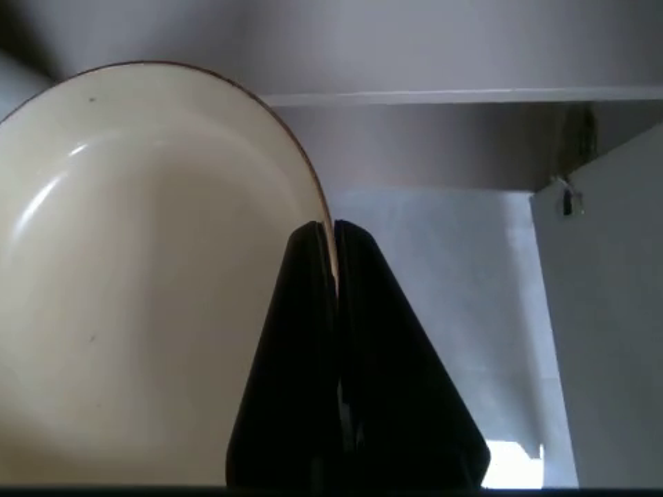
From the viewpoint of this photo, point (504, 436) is 25.8 inches away.
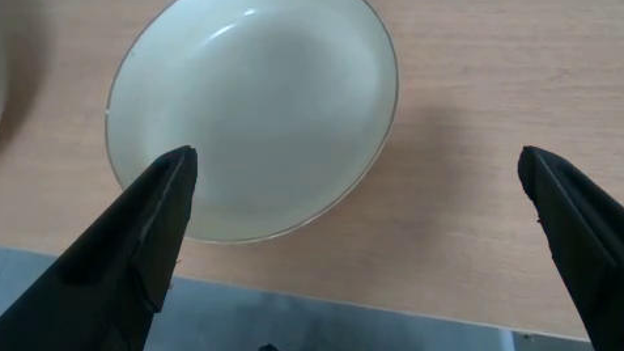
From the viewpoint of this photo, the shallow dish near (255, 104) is 9.4 inches away.
